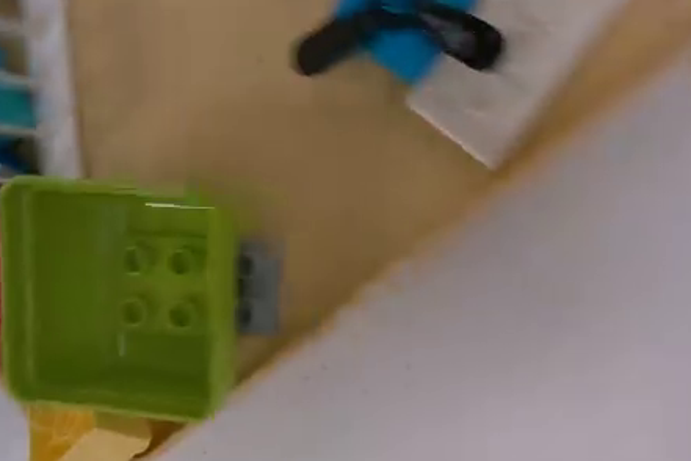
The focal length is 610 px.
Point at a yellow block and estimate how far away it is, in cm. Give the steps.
Pixel: (91, 444)
Edge pixels: (30, 447), (146, 447)
Apparent span = 146 - 30 = 116 px
Actual span ≈ 3.6 cm
Depth = focal length × actual span / apparent span = 610 × 3.6 / 116 = 18.9 cm
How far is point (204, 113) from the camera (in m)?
0.20
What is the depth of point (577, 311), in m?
0.20
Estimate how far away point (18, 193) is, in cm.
16.6
